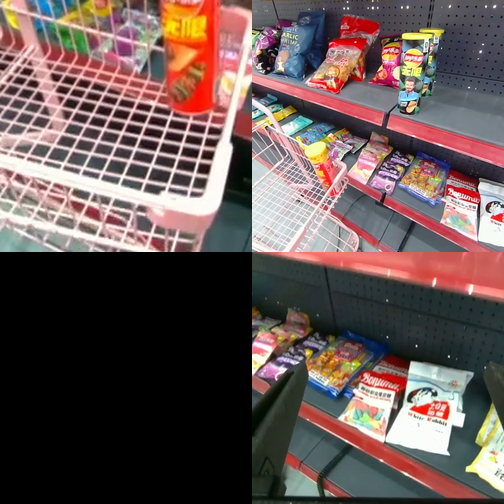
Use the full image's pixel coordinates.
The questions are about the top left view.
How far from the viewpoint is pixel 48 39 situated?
2.597ft

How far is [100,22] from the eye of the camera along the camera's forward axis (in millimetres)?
838

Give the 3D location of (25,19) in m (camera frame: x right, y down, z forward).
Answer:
(-0.167, -0.173, 0.669)

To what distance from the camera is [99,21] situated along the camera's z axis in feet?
2.76

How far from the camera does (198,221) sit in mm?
332

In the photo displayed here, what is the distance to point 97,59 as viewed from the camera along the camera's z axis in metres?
0.77

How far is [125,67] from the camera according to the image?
0.75 metres

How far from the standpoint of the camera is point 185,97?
533 millimetres

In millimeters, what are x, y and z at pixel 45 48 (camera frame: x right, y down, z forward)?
(-156, -148, 787)

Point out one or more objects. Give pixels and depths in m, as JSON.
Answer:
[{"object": "can", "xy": [193, 21], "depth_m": 0.461}]

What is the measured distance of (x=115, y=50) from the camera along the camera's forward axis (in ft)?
2.53
